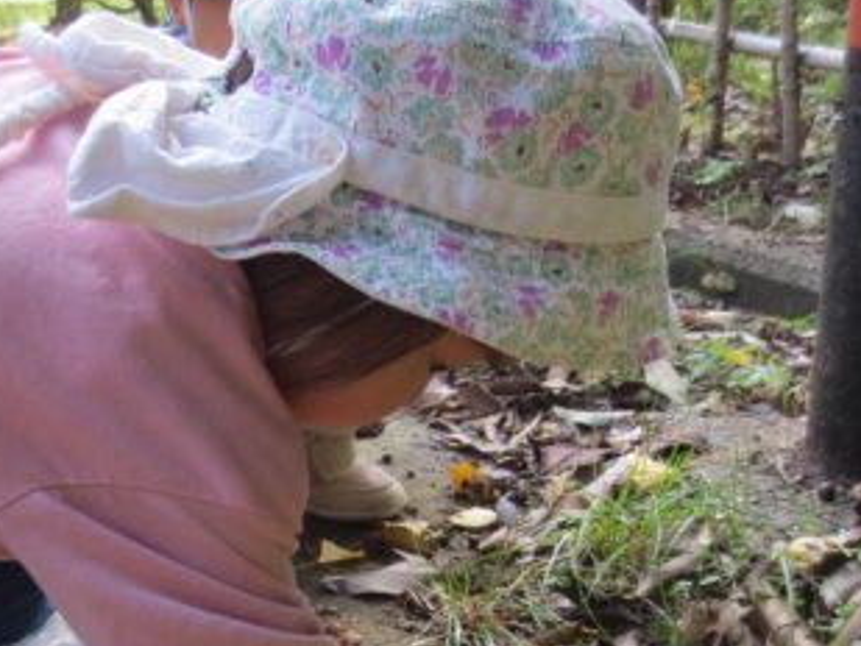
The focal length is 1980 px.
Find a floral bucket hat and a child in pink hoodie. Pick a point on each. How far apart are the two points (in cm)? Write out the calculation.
Floral bucket hat: pixel (427, 143), depth ≈ 72.3 cm
Child in pink hoodie: pixel (87, 371), depth ≈ 74.5 cm
Offset across the image ≈ 15.0 cm
Depth offset = 74.5 − 72.3 = 2.2 cm
Distance = √(offset across the image² + depth offset²) = √(15.0² + 2.2²) = 15.2 cm
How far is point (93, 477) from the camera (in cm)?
74.7
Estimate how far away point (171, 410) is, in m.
0.74
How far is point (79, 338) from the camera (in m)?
0.75
